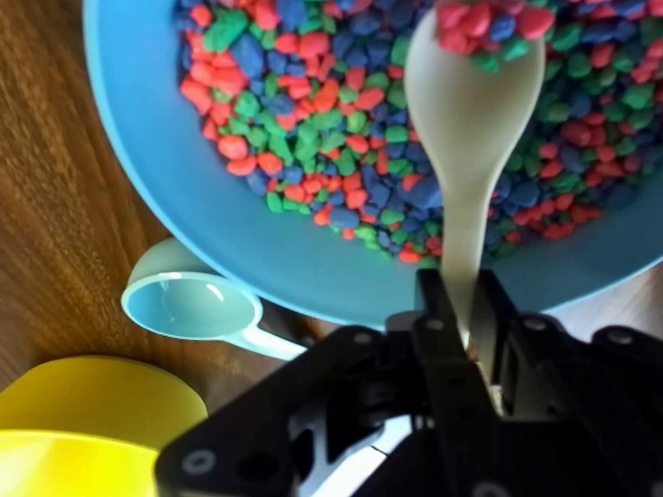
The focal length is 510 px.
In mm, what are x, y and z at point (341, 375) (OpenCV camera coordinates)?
(2, 27, 107)

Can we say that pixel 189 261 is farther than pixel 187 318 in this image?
No

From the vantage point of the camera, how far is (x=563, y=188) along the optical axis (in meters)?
0.163

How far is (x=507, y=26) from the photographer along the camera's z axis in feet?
0.407

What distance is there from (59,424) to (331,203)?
0.202 m

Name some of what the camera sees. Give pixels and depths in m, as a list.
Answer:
- white spoon (465, 130): 0.140 m

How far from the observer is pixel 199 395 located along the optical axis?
379 millimetres

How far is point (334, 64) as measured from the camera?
0.490 feet

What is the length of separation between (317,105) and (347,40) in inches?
0.80

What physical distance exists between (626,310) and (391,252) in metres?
0.180

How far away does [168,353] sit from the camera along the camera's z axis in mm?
336

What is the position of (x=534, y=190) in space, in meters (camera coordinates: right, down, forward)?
(0.067, -0.019, 0.164)

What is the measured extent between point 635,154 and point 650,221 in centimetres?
2.4

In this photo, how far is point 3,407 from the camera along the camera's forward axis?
0.965 feet

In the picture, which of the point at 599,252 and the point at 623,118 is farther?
the point at 599,252

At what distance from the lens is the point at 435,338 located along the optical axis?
121 millimetres

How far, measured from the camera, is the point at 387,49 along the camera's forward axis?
0.483 feet

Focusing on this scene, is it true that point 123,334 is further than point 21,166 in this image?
Yes
